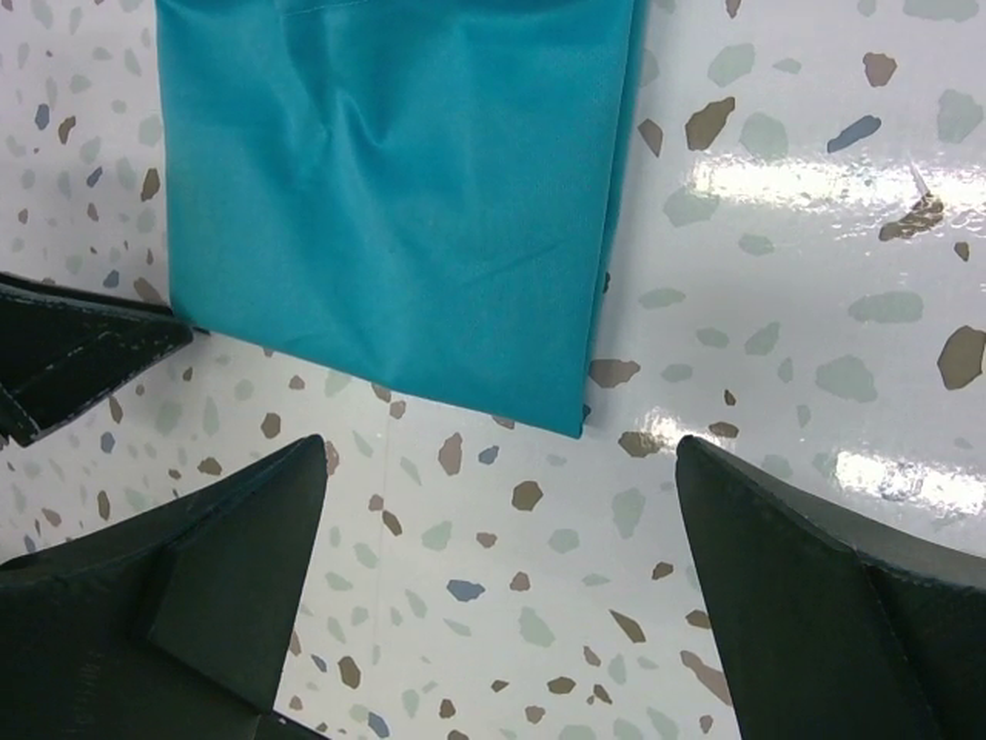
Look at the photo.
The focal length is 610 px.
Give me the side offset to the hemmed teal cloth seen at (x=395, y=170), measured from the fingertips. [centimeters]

left 4.4

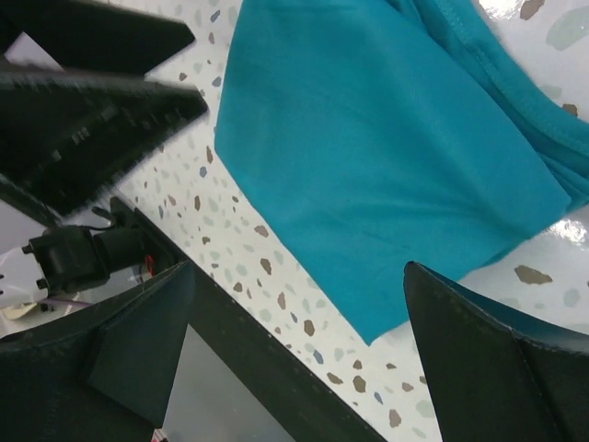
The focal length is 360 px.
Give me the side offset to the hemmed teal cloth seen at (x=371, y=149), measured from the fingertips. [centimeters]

right 4.5

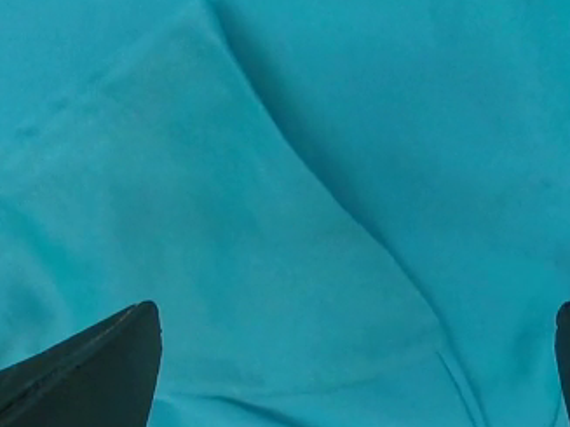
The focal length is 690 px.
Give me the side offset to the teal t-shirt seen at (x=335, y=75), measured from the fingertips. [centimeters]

left 0.7

